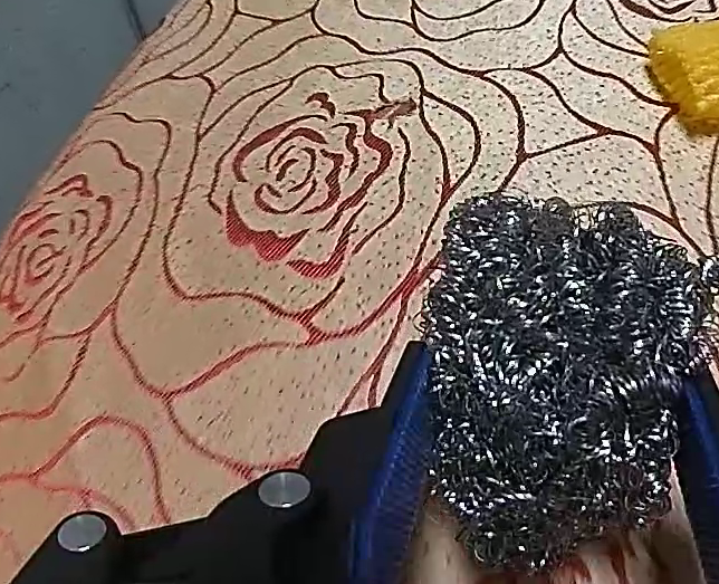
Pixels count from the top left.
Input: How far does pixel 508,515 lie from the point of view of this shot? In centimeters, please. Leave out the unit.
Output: 10.4
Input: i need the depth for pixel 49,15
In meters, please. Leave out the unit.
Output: 0.474
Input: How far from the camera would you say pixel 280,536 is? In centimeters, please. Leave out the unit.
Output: 7.7
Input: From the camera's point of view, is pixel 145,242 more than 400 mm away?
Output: No.
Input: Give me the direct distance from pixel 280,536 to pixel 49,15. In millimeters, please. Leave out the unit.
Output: 520
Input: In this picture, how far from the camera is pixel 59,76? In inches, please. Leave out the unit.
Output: 19.6
